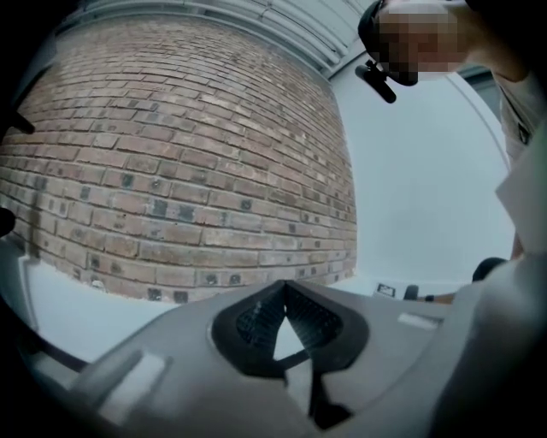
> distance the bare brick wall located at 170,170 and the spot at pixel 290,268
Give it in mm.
523
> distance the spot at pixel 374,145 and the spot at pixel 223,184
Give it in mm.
1068
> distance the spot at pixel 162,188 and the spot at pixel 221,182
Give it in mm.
175
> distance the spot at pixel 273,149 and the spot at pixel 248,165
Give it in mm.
154
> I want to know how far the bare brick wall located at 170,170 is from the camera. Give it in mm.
298
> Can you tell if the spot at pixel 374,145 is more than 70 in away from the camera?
no
